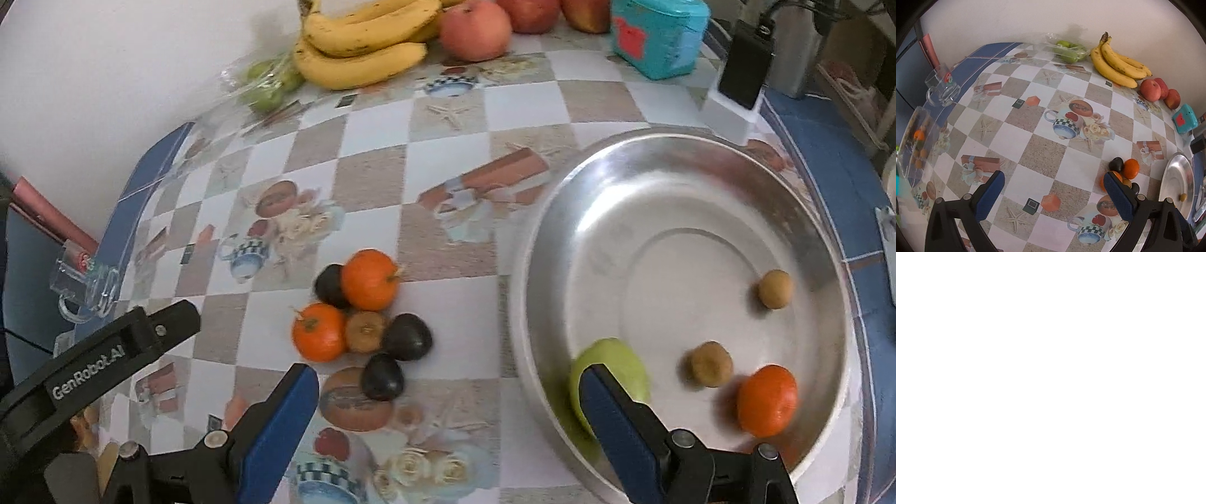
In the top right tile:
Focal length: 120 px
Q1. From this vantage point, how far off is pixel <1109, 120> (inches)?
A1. 9.2 inches

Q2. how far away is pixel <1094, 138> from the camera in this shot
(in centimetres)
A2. 21.5 centimetres

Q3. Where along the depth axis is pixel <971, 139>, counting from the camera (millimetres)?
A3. 203 millimetres

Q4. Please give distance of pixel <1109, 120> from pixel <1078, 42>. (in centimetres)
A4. 32.2 centimetres

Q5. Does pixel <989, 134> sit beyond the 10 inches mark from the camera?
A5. No

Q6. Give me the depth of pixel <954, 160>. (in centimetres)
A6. 18.2 centimetres

